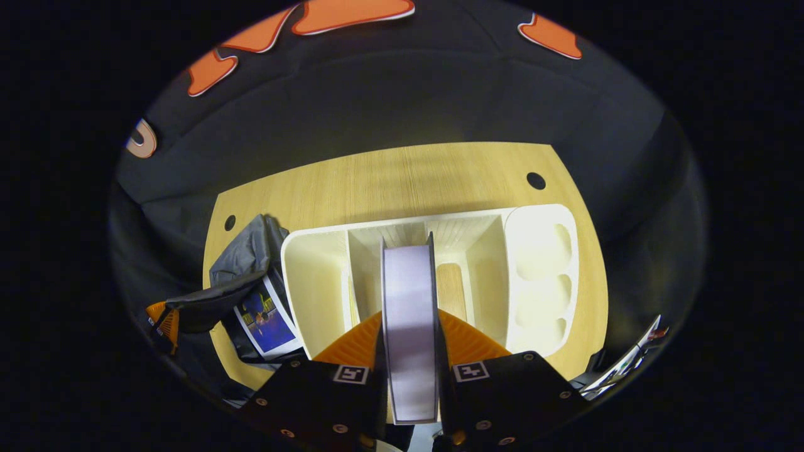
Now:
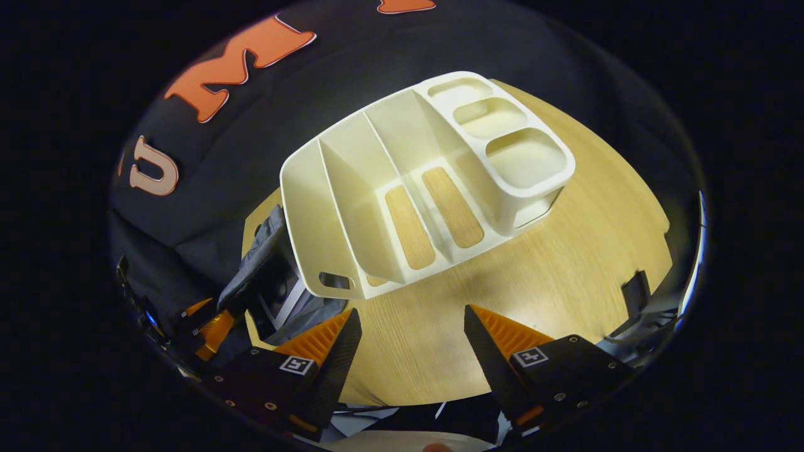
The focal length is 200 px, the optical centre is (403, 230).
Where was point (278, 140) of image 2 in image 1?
[281, 133]
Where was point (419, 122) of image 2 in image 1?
[473, 234]
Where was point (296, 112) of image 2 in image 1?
[318, 108]
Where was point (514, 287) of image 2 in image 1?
hidden
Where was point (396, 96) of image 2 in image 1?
[478, 215]
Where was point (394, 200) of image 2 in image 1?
hidden
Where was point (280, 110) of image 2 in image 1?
[298, 99]
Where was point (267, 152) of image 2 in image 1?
[262, 141]
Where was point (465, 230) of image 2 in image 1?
hidden
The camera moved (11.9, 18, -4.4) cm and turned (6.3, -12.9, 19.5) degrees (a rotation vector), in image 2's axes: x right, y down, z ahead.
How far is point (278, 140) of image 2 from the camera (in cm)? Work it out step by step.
Same point in image 1: (281, 133)
Lens distortion: too large to triangulate
Depth by eye ≈ 42.3 cm
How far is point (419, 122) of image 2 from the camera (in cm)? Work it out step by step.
Same point in image 1: (473, 234)
Lens distortion: too large to triangulate
Depth by eye ≈ 26.6 cm
